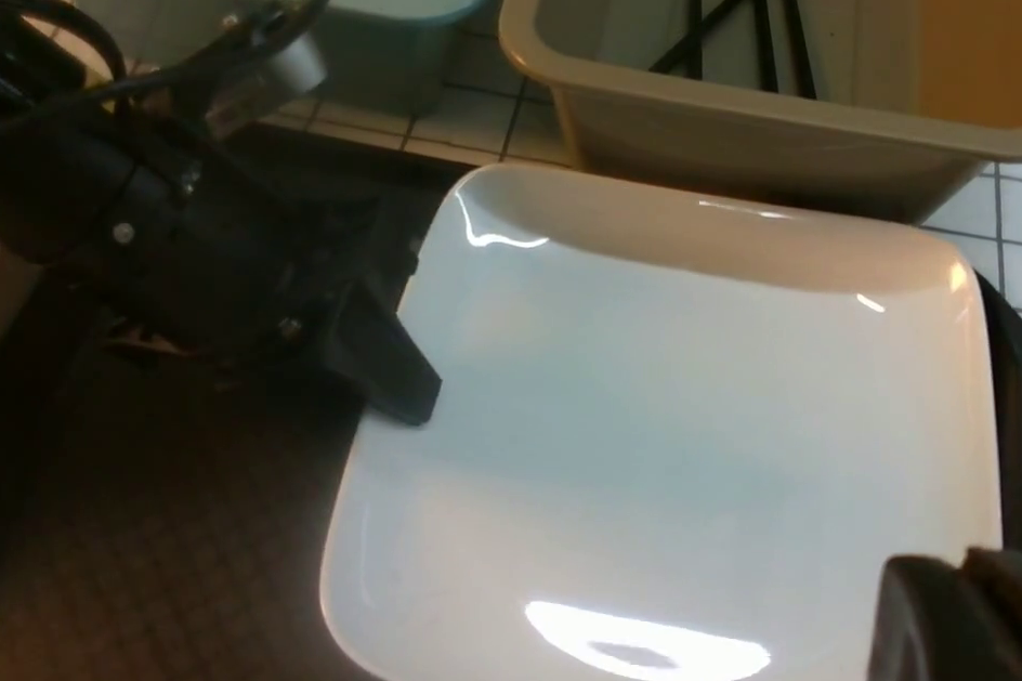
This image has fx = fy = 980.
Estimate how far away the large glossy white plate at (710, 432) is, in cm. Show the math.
Actual size: about 24.2 cm
Edges: (363, 422), (999, 525)
Apparent size = sqrt((999 - 363)^2 + (525 - 422)^2) = 644 px
Distance from the camera = focal length * actual size / apparent size = 980 * 24.2 / 644 = 36.8 cm
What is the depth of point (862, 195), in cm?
42.9
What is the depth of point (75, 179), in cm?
26.1
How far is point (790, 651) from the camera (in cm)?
34.9
